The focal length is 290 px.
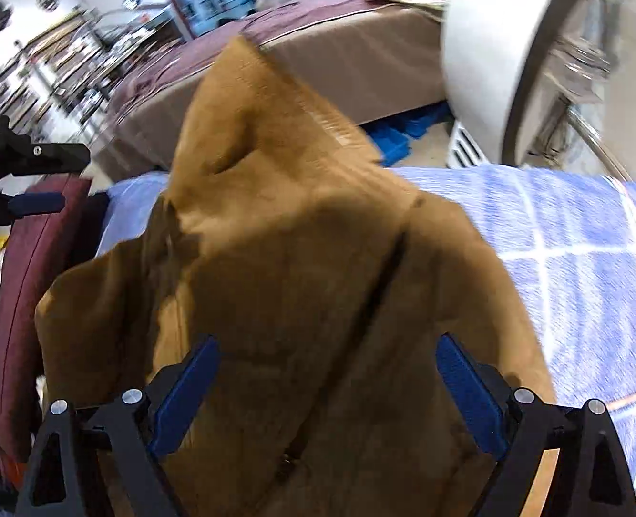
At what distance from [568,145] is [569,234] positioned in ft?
3.268

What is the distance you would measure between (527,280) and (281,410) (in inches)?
7.72

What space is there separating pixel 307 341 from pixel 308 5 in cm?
108.9

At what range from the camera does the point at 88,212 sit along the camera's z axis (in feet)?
1.347

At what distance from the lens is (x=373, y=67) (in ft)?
2.738

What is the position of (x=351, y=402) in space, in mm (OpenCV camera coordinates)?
(19, 86, 159)

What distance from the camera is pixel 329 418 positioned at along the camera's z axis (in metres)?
0.159

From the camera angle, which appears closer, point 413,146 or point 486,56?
point 486,56

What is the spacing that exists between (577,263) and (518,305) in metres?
0.101

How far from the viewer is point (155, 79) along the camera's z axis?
814mm

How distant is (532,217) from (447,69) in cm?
76.1

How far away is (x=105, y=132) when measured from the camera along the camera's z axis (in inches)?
36.51

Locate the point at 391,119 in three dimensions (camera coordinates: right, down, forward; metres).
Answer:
(0.314, -0.602, 1.143)

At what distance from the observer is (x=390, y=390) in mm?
154

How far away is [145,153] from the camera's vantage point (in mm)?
987

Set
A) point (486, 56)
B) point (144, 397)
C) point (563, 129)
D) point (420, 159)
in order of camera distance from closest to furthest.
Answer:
point (144, 397), point (486, 56), point (563, 129), point (420, 159)

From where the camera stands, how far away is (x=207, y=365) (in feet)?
0.317

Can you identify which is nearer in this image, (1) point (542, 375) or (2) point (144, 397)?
(2) point (144, 397)

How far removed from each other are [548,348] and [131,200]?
1.753ft

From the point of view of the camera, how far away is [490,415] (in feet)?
0.211

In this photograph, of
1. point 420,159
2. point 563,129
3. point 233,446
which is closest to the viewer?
point 233,446

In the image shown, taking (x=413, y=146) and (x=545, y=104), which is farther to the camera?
(x=413, y=146)

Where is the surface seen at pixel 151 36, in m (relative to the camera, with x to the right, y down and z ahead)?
(-2.153, -2.802, 2.478)
